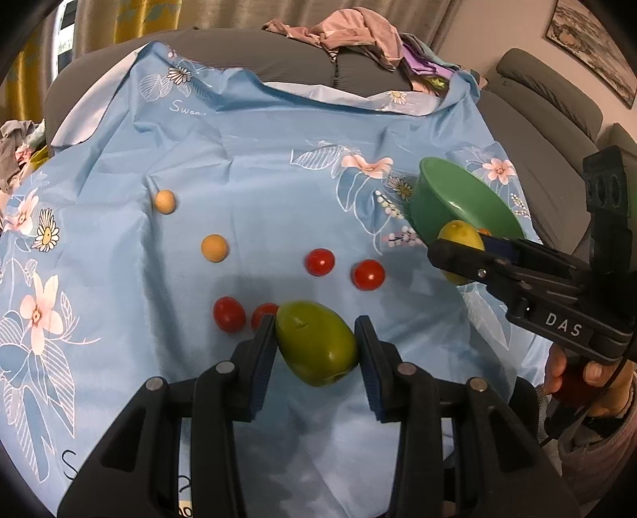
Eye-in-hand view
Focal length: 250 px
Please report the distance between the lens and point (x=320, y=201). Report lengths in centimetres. 31.1 cm
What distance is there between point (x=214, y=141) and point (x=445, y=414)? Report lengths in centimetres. 39.0 cm
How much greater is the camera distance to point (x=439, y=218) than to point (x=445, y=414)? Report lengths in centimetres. 20.5 cm
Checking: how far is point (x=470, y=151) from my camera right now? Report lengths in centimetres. 62.0 cm
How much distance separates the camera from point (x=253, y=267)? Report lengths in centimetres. 22.8 cm
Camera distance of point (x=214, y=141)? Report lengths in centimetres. 30.8 cm
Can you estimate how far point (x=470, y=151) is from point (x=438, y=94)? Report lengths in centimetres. 22.3 cm
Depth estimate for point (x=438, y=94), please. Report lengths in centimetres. 60.5 cm
